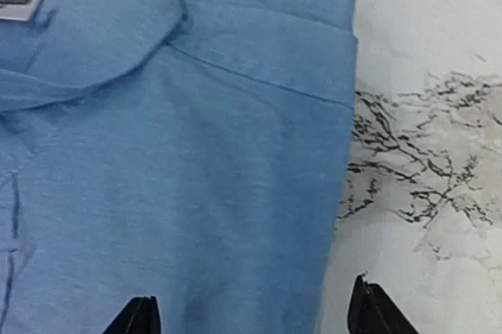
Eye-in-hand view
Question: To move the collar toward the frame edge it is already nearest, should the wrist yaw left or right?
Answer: right

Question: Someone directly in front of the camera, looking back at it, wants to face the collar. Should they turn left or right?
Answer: right

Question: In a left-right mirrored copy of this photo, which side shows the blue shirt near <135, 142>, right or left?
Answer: right

